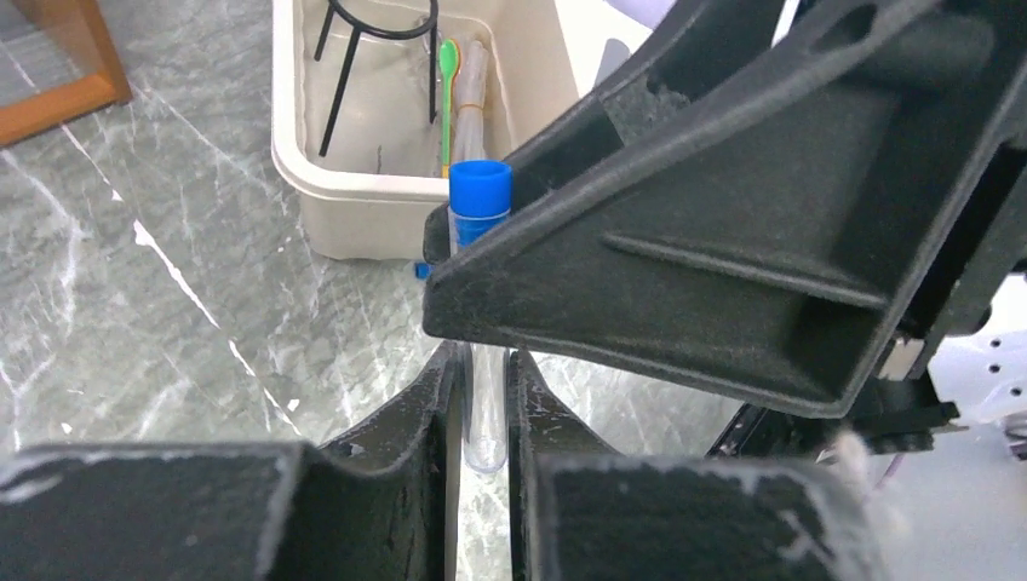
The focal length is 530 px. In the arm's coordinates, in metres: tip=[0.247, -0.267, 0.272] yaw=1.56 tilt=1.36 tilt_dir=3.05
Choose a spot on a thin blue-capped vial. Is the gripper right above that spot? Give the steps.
Thin blue-capped vial: pixel (480, 178)
Spot straight below the gripper: (490, 355)
Offset right in the image ~ -0.022 m
Offset up in the image ~ 0.014 m
Image right, in the arm's axes = (cos(yaw), sin(yaw)) = (cos(1.56), sin(1.56)) = (0.011, 1.000)
Image up, in the arm's axes = (-sin(yaw), cos(yaw)) = (-1.000, 0.011)
Move = offset right * image right + offset up * image up = -0.022 * (0.011, 1.000) + 0.014 * (-1.000, 0.011) = (-0.014, -0.022) m
New position = tip + move = (0.247, -0.267) + (-0.014, -0.022) = (0.233, -0.289) m
Distance to move = sqrt((-0.014)**2 + (-0.022)**2) = 0.026 m
Lined up (within 0.02 m)? 0.026 >= 0.02, so no
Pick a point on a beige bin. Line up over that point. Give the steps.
Beige bin: pixel (368, 200)
Spot straight below the gripper: (490, 355)
Offset right in the image ~ -0.035 m
Offset up in the image ~ 0.126 m
Image right, in the arm's axes = (cos(yaw), sin(yaw)) = (cos(1.56), sin(1.56)) = (0.011, 1.000)
Image up, in the arm's axes = (-sin(yaw), cos(yaw)) = (-1.000, 0.011)
Move = offset right * image right + offset up * image up = -0.035 * (0.011, 1.000) + 0.126 * (-1.000, 0.011) = (-0.126, -0.034) m
New position = tip + move = (0.247, -0.267) + (-0.126, -0.034) = (0.121, -0.301) m
Distance to move = sqrt((-0.126)**2 + (-0.034)**2) = 0.131 m
Lined up to begin with (within 0.02 m)? 0.131 >= 0.02, so no
